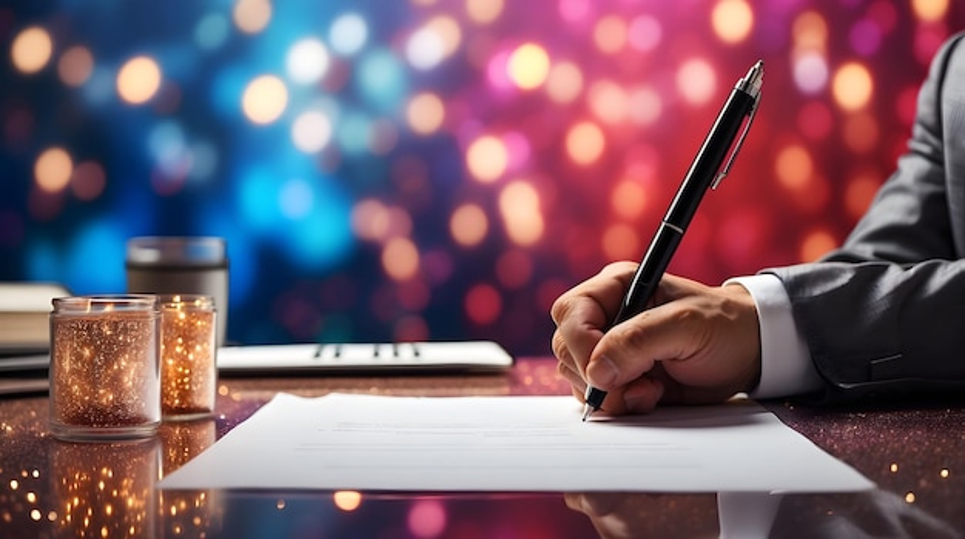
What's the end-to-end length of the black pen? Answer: roughly 14.6 cm
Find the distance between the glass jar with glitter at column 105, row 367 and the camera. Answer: roughly 55.7 cm
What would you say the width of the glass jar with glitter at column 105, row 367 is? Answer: roughly 4.8 cm
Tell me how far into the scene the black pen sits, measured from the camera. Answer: roughly 60.7 cm
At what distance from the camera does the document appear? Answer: roughly 52.3 cm
